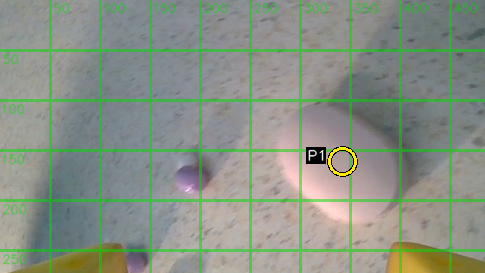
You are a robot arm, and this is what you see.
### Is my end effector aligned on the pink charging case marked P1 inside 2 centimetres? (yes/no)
no

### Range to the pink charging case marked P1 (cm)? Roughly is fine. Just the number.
16

